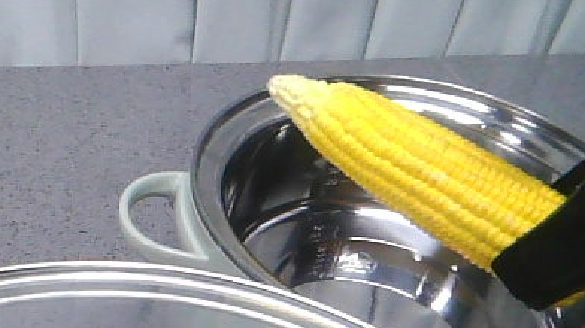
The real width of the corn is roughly 0.044 meters.
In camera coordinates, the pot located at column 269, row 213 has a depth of 0.458 meters.
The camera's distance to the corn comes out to 0.335 meters.
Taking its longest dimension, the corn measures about 0.141 meters.
